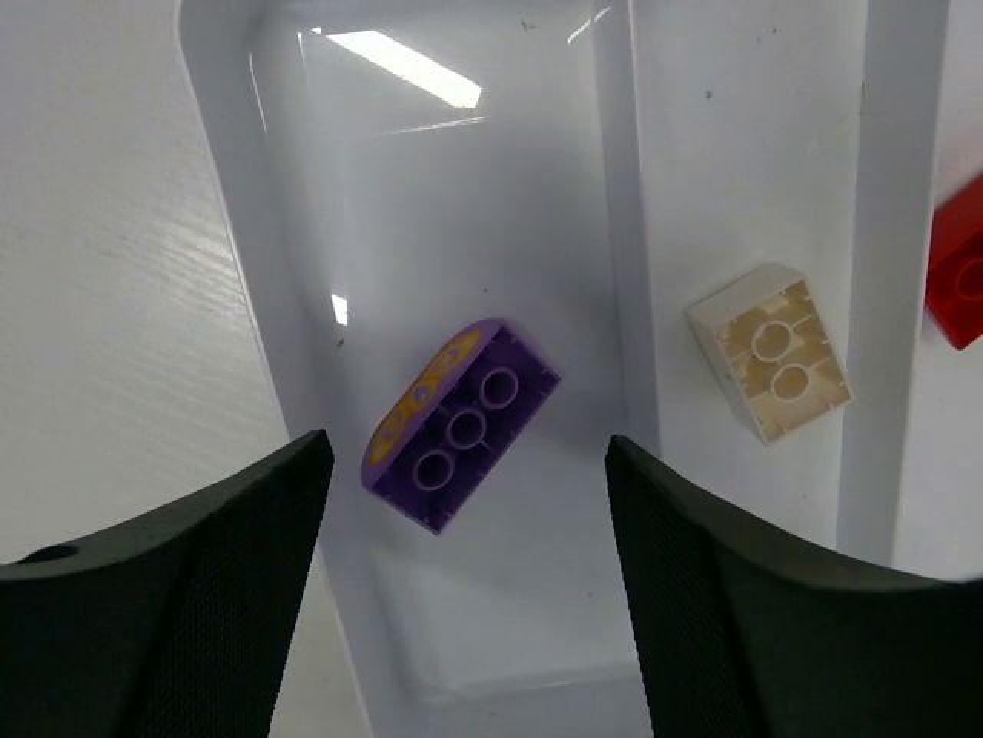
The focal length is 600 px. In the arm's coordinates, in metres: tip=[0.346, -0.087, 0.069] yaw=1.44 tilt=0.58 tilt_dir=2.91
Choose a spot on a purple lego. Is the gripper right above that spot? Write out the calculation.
Purple lego: at (461, 425)
Going straight down, the gripper lands at: (463, 405)
Gap right in the picture ≈ 0.000 m
Gap up in the picture ≈ -0.007 m
Picture right, in the arm's axes = (cos(yaw), sin(yaw)) = (cos(1.44), sin(1.44)) = (0.130, 0.991)
Picture up, in the arm's axes = (-sin(yaw), cos(yaw)) = (-0.991, 0.130)
Move = gap right * picture right + gap up * picture up = 0.000 * (0.130, 0.991) + (-0.007) * (-0.991, 0.130) = (0.007, -0.001) m
Target = tip + move = (0.346, -0.087) + (0.007, -0.001) = (0.353, -0.088) m
Distance to move = sqrt(0.007^2 + (-0.001)^2) = 0.007 m
Lined up (within 0.02 m)? 0.007 < 0.02, so yes
